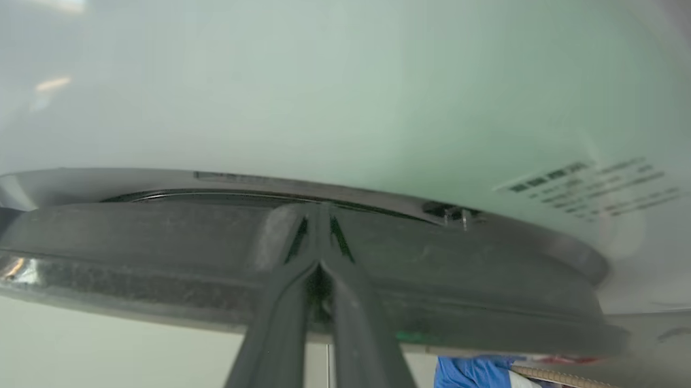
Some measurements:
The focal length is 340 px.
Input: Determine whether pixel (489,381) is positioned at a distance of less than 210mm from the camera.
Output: No.
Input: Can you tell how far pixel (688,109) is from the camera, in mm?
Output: Maybe 78mm.
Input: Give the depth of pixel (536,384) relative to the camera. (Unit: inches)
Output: Estimated at 17.5in.
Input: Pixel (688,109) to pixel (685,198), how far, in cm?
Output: Roughly 4.8cm in a straight line.
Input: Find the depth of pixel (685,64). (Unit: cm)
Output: About 6.9cm from the camera.
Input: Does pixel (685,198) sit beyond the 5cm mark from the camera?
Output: Yes.
